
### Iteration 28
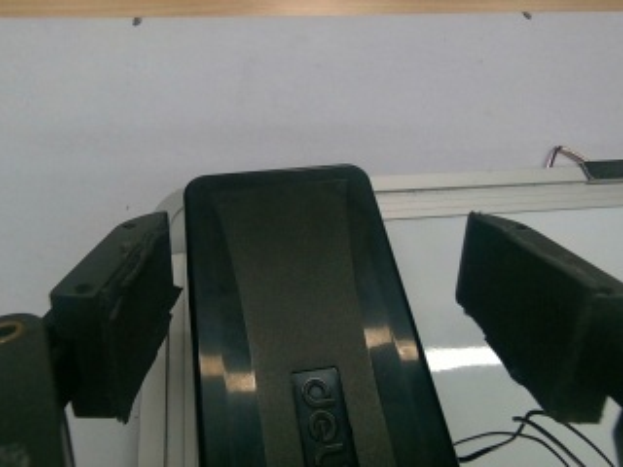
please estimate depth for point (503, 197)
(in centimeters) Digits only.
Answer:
15.2
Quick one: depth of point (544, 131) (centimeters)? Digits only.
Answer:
18.9
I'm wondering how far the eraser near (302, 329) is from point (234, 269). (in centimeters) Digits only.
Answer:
2.1
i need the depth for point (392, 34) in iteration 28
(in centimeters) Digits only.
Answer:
21.3

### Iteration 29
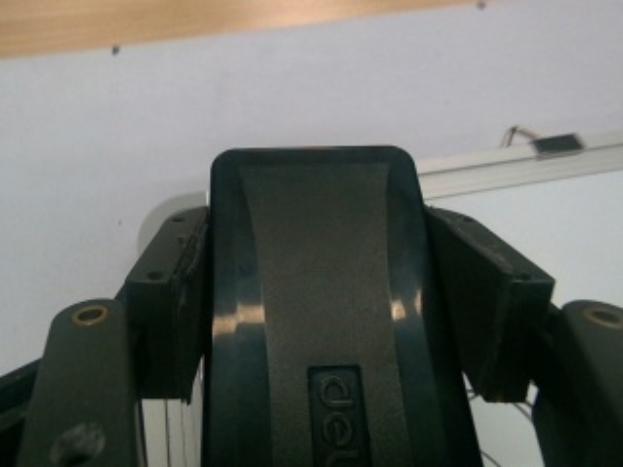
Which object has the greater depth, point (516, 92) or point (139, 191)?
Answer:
point (516, 92)
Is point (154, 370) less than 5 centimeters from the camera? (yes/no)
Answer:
no
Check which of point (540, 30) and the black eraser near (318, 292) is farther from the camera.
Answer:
point (540, 30)

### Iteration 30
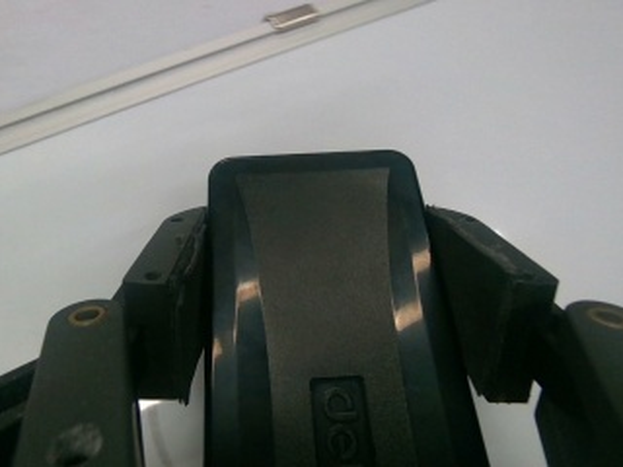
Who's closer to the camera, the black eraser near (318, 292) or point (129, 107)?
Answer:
black eraser near (318, 292)
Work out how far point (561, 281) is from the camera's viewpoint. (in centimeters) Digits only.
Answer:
13.1

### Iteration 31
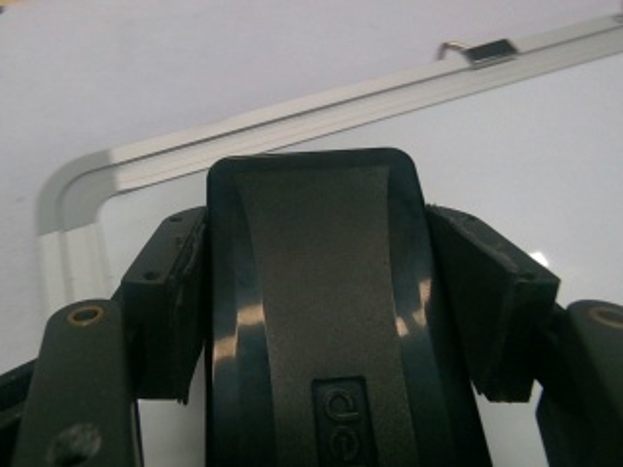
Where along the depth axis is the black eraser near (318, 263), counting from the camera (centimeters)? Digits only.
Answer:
8.6
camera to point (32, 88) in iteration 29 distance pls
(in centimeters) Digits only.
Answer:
19.3
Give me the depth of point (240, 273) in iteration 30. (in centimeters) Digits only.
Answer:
8.5
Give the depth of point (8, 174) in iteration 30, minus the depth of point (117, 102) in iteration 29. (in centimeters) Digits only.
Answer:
-6.1
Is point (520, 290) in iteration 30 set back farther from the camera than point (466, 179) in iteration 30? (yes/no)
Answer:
no
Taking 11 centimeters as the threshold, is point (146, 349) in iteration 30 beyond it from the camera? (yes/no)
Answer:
no
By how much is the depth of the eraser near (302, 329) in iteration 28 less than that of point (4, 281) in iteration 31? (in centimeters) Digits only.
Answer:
3.0
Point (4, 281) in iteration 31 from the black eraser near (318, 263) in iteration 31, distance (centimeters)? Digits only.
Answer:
10.2
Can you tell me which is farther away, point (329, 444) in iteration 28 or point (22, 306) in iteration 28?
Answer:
point (22, 306) in iteration 28
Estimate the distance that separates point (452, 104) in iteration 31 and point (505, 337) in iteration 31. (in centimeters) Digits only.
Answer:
10.1
